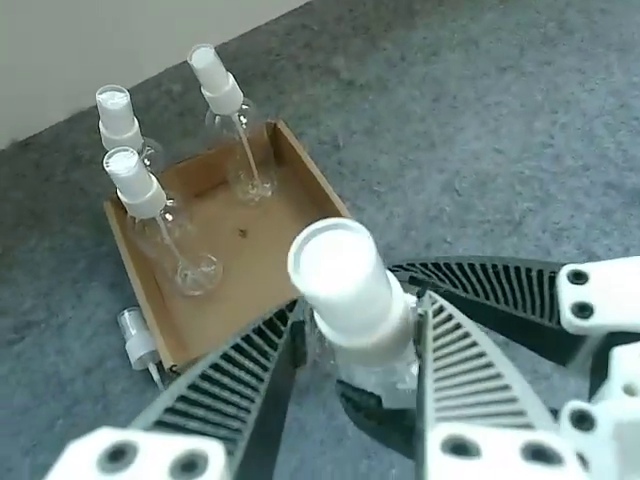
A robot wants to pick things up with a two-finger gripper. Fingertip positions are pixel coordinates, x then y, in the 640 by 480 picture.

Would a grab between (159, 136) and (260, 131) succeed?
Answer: No

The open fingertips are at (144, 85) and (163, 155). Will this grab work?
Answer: No

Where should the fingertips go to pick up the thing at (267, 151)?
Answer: [[176, 114], [261, 72]]

